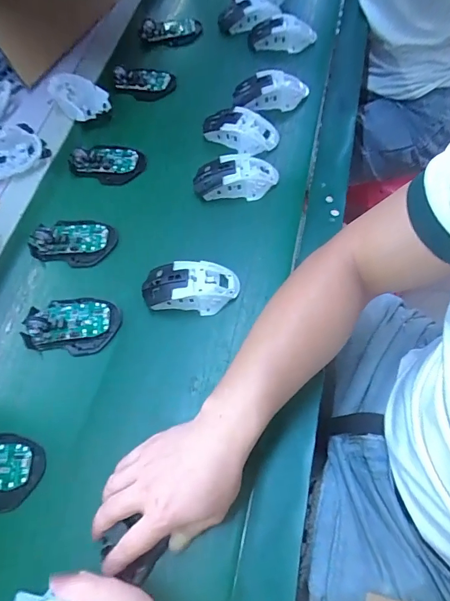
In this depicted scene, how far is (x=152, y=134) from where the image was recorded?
685 mm

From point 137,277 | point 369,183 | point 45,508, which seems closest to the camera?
point 45,508

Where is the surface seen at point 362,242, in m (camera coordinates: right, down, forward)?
(0.134, -0.057, 0.405)

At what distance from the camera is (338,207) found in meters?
0.554

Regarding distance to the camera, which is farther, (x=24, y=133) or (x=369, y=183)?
(x=369, y=183)

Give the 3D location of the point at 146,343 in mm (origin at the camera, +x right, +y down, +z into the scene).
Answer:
(-95, 52, 499)

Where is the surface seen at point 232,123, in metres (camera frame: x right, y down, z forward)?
(0.011, -0.252, 0.592)

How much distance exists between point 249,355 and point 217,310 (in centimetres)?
12.4

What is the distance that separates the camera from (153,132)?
68.6 cm

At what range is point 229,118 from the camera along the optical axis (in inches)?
23.49

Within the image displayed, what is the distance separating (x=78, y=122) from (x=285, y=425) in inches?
21.49

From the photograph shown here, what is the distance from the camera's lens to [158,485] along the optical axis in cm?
34.7

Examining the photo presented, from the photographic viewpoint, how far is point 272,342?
15.32 inches

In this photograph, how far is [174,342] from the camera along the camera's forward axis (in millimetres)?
496

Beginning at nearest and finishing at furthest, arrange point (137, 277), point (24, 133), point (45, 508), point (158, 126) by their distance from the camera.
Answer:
1. point (45, 508)
2. point (137, 277)
3. point (24, 133)
4. point (158, 126)

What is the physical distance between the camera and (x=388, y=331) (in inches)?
21.70

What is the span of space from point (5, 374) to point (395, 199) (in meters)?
0.471

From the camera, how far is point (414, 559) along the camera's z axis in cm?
43.3

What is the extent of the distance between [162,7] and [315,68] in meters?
0.328

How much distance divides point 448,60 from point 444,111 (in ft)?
0.280

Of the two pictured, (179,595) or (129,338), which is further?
(129,338)

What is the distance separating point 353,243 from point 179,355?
230 mm

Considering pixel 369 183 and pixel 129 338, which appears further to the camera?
pixel 369 183
